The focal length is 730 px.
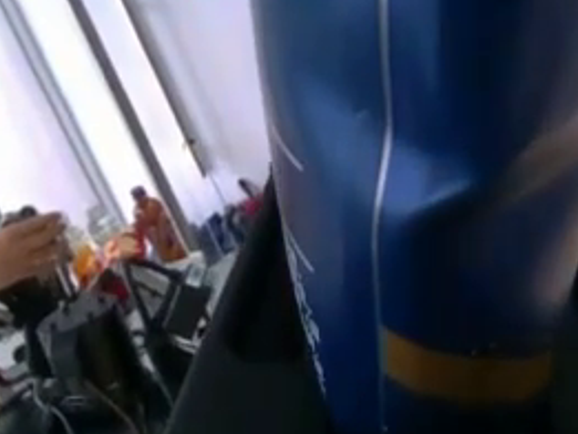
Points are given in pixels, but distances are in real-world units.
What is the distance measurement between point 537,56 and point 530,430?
0.04m

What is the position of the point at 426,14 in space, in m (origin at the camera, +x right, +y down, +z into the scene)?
(0.009, -0.013, 0.046)

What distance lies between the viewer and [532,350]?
6.6 centimetres

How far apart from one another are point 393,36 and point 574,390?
4.8 centimetres

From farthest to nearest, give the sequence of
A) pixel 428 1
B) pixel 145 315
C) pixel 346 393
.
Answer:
pixel 145 315 > pixel 346 393 > pixel 428 1

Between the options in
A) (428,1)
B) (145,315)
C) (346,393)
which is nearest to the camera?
(428,1)

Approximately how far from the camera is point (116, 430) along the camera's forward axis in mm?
534

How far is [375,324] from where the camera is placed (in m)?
0.06

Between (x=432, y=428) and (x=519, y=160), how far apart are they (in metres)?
0.03

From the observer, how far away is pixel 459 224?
5.5cm

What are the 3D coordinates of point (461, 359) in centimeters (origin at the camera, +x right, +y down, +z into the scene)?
(1.5, 1.3, 6.4)

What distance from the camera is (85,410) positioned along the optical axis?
534 millimetres

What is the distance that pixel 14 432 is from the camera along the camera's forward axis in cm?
53.9

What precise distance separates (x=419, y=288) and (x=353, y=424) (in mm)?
20

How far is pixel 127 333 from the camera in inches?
21.39

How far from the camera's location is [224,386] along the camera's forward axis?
3.05 inches

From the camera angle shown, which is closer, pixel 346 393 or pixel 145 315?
pixel 346 393

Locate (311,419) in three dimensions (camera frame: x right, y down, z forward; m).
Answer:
(0.002, 0.020, 0.074)

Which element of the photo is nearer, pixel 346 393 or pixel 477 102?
pixel 477 102

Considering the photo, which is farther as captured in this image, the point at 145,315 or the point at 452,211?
the point at 145,315

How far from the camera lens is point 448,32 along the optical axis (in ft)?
0.15
